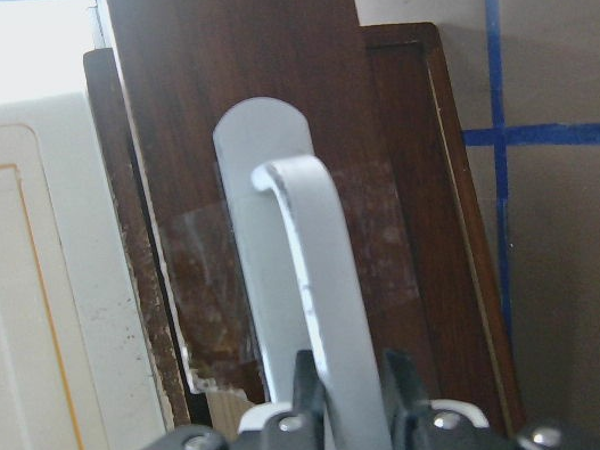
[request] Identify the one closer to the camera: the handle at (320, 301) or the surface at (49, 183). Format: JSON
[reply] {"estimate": "handle at (320, 301)"}
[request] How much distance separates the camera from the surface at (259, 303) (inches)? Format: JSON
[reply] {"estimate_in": 6.2}
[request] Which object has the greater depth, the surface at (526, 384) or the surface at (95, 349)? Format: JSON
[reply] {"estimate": "surface at (526, 384)"}
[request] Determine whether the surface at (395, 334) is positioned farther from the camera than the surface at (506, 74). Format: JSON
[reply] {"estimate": false}
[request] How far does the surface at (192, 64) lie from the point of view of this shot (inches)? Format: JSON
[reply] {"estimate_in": 6.9}
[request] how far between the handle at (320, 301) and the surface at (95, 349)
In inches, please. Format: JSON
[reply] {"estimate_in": 6.7}
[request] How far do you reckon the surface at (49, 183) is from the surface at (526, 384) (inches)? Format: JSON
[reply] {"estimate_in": 11.5}
